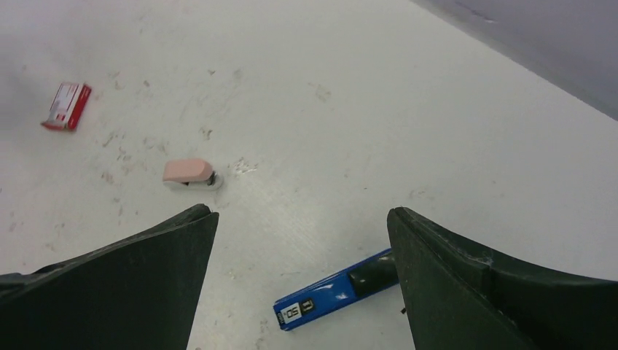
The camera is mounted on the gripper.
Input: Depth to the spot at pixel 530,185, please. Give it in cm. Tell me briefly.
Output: Close to 36.8 cm.
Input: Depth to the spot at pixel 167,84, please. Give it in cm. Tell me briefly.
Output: Close to 43.9 cm.
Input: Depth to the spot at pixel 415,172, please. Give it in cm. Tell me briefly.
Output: Close to 38.0 cm.
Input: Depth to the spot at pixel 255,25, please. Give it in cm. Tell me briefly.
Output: Close to 46.6 cm.
